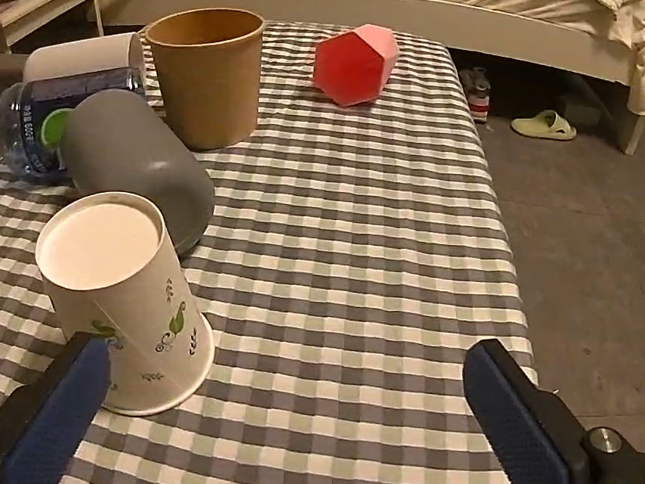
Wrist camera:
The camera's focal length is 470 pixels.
Relative to the slipper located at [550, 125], does the brown paper cup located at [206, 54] belong to the foreground or the background of the shot? Answer: the foreground
If the brown paper cup were in the middle of the frame, which direction, right or left, would the camera turn to put the slipper there instead? Answer: right
Suppose a light puff of air blows the slipper slightly toward the camera's right. Do the slipper and the brown paper cup end up further apart or closer together? Answer: further apart
Which would a lidar pulse from the camera bounce back from sooner: the brown paper cup or the slipper? Answer: the brown paper cup
